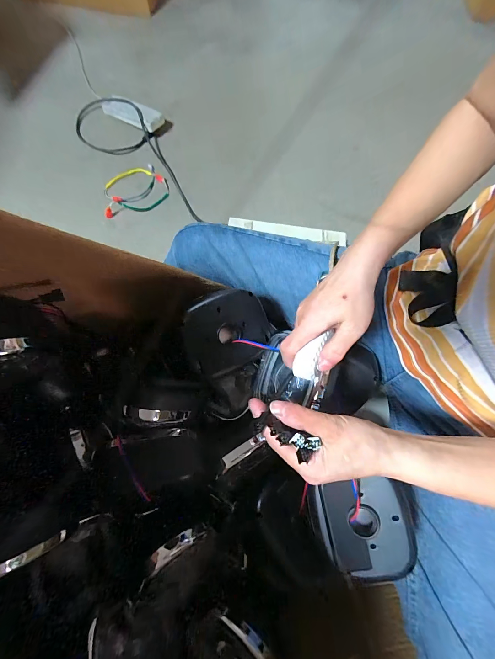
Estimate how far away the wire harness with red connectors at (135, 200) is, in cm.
87.6
